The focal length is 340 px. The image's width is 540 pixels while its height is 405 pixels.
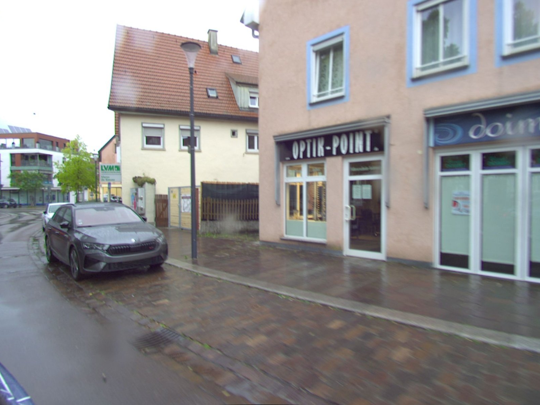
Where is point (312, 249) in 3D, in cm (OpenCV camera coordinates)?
(106, 115, 848)

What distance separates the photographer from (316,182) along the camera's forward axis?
930cm

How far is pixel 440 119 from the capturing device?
6.41 metres

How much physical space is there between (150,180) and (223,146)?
173 inches

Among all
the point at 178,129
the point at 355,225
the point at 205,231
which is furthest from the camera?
the point at 178,129

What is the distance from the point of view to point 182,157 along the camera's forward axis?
1769cm

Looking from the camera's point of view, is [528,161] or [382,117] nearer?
[528,161]

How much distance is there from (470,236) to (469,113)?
2.15 metres

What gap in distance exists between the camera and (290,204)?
30.7 ft

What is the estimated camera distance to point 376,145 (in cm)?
737

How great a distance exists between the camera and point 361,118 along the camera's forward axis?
735cm

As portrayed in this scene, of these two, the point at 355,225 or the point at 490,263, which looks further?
the point at 355,225

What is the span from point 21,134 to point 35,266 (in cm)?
6713

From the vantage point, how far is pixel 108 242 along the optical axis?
6.35 metres

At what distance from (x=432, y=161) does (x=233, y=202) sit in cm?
826

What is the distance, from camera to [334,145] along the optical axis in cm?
790

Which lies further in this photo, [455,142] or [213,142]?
[213,142]

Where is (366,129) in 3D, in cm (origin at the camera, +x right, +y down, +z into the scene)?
(215, -157, 756)

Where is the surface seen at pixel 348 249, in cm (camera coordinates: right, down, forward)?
(184, 107, 791)

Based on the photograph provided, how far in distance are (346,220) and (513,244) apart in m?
3.18

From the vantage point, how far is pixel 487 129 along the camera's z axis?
19.2ft

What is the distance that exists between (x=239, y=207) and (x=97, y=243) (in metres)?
7.49

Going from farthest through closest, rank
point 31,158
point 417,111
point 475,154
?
point 31,158 → point 417,111 → point 475,154
